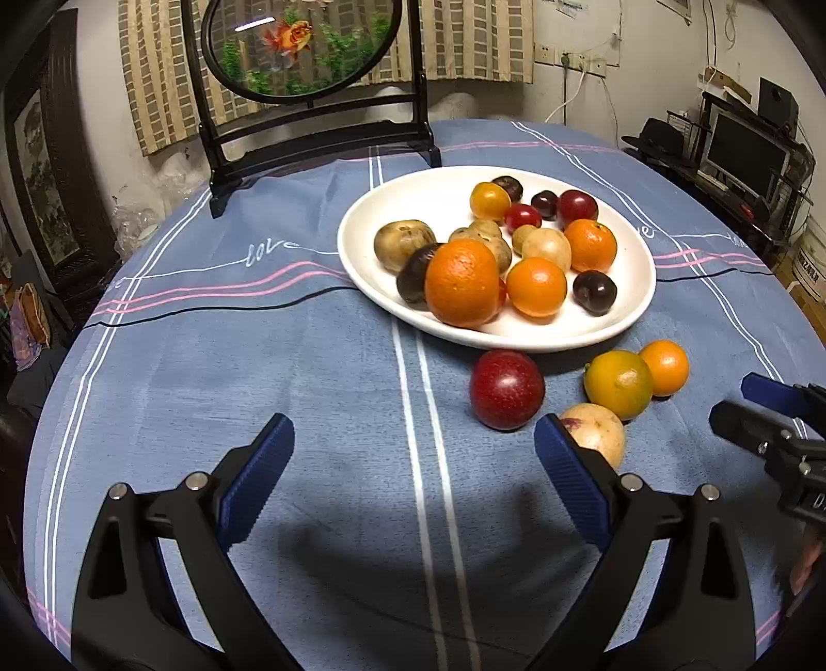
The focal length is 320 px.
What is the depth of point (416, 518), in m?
0.128
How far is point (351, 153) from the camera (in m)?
0.490
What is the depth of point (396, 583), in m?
0.106
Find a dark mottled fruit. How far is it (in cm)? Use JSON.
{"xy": [594, 289], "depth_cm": 18.2}
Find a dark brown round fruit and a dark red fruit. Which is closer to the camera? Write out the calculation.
Dark brown round fruit: at (511, 185), depth ≈ 29.2 cm
Dark red fruit: at (506, 381), depth ≈ 13.9 cm
Depths: 13.9 < 29.2
Closer: dark red fruit
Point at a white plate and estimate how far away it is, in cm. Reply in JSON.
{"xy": [434, 196], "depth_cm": 30.7}
